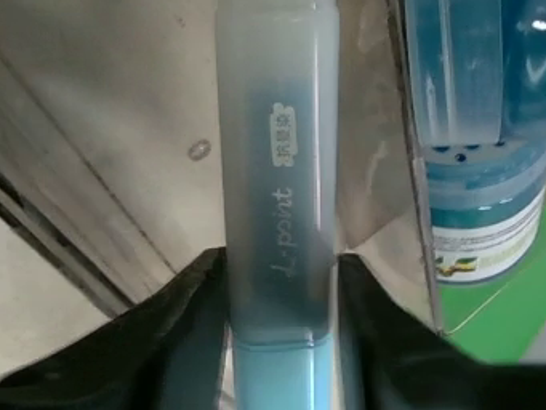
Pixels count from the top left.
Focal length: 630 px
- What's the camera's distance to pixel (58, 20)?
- approximately 5.9 inches
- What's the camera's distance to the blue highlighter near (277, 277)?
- approximately 5.2 inches
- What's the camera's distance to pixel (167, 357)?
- approximately 3.4 inches
